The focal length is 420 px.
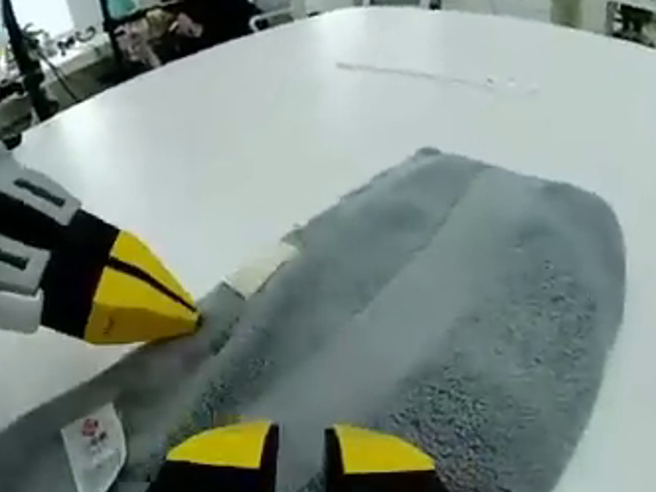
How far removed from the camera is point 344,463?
0.280ft

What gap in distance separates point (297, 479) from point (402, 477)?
6.2cm

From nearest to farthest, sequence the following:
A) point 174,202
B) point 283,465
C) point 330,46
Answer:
1. point 283,465
2. point 174,202
3. point 330,46

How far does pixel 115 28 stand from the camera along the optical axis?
152.2 cm

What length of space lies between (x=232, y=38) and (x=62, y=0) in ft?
7.82

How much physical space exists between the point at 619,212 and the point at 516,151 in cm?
10.8

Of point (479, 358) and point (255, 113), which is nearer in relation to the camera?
point (479, 358)

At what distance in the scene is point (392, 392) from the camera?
0.14 m

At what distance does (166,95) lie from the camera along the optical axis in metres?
0.59

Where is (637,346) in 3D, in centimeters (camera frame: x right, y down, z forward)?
(15.5, 5.2, 16.2)

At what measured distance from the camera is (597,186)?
27.0 cm

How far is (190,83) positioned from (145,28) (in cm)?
155.3

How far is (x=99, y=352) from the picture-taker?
0.20 m

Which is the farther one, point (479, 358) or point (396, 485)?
point (479, 358)

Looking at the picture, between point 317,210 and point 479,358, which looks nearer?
point 479,358

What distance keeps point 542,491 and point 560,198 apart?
0.502 feet

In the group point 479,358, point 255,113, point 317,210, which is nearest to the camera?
point 479,358

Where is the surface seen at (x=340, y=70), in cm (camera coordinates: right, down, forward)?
(2.2, -25.4, 56.6)

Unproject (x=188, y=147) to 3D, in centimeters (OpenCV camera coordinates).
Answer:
(-14.3, -10.2, 40.5)

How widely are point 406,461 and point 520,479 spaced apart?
64 mm

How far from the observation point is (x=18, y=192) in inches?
5.59

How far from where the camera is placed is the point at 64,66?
1596 mm

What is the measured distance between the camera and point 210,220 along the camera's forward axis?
11.41 inches
